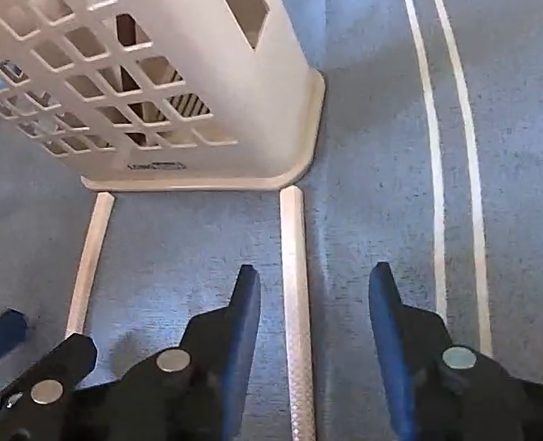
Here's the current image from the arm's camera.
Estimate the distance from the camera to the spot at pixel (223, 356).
8.6 centimetres
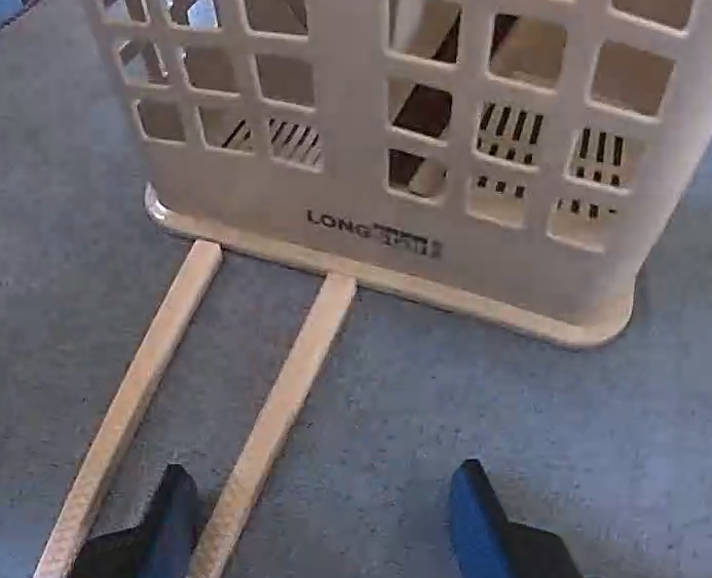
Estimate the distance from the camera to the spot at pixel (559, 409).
13.1 centimetres
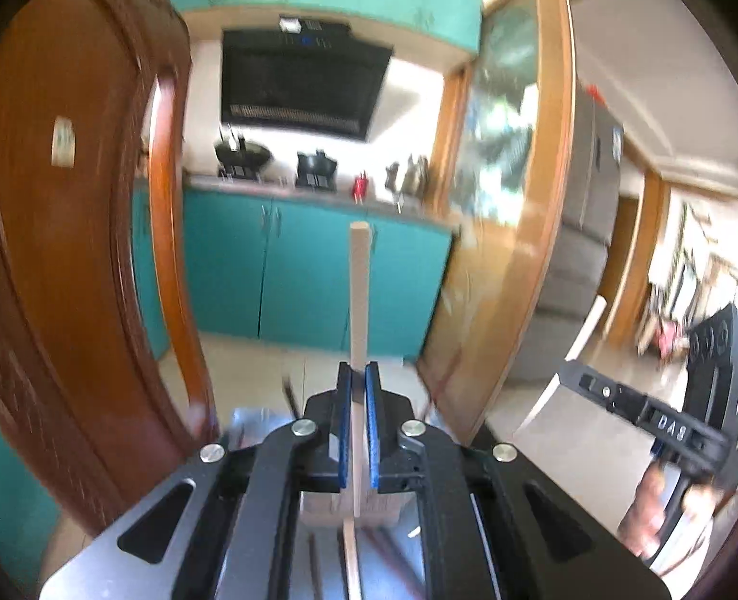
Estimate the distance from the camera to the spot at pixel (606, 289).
235.9 centimetres
